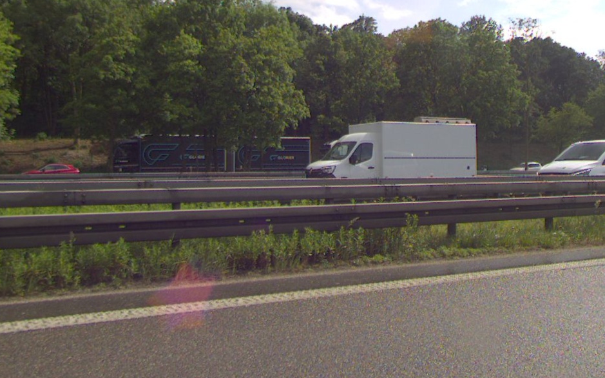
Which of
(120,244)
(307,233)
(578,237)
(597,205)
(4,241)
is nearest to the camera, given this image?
(4,241)

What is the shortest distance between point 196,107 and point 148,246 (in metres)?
30.7

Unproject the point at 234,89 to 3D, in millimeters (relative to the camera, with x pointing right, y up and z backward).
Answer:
(-3892, 5548, -36293)

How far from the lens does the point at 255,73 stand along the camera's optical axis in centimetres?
3683

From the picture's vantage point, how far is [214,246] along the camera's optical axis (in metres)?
7.08

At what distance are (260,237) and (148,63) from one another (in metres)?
32.2

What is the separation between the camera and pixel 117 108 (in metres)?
36.4

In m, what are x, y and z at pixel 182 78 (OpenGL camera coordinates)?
(-6.86, 6.09, -36.07)

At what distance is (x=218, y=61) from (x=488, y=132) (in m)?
17.1

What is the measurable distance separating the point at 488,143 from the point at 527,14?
98.2ft

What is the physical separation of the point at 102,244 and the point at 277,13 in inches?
2515

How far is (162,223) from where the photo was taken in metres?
6.91

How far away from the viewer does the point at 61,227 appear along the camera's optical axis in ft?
21.4

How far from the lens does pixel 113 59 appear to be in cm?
3598

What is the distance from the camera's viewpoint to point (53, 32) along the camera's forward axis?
194 ft

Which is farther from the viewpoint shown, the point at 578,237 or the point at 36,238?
the point at 578,237

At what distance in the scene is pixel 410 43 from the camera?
4864cm

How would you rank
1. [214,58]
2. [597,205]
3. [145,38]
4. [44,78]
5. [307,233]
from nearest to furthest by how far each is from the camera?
[307,233]
[597,205]
[214,58]
[145,38]
[44,78]

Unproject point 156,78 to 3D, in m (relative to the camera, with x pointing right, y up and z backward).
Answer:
(-8.77, 6.38, -38.06)

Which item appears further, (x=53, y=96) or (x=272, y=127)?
(x=53, y=96)

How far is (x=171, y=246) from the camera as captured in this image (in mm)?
7018

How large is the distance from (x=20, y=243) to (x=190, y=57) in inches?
1213

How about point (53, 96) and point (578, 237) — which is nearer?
point (578, 237)
